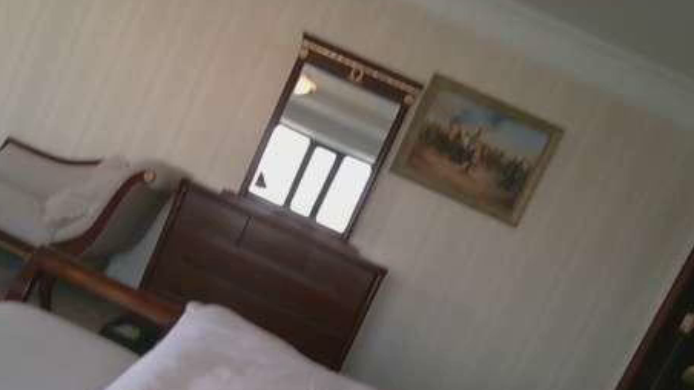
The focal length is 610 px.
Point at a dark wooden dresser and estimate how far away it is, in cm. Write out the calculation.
Pixel: (301, 284)
Edge pixels: (163, 229), (365, 315)
Size in pixels = sqrt((365 - 163)^2 + (315 - 229)^2) = 220 px
Actual size ≈ 110.6 cm
Distance = focal length * actual size / size in pixels = 610 * 110.6 / 220 = 306.7 cm
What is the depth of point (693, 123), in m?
3.249
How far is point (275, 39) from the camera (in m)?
3.356
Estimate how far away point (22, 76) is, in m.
3.467
